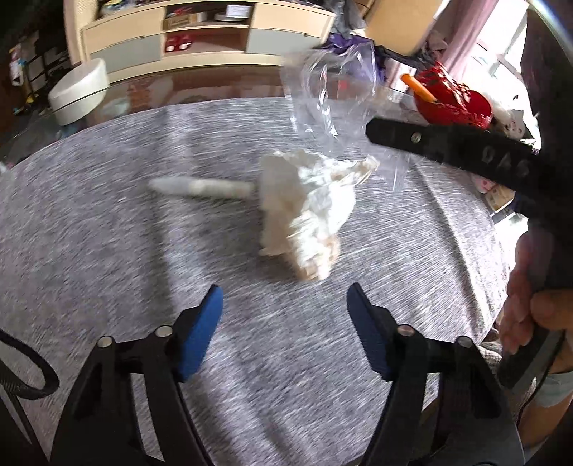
### What is the depth value of the point at (289, 239)? A rough figure will do.
145 mm

### Work out how far the point at (130, 294) is from the point at (289, 239). A rough figure will do.
121 mm

### Pick the nearer of the point at (419, 178) and the point at (130, 294).
the point at (130, 294)

### Let me know the depth of the point at (238, 302). A rough figure will do.
142 mm

### Estimate the distance between the camera and the point at (103, 289). A rough figure will do.
116 mm

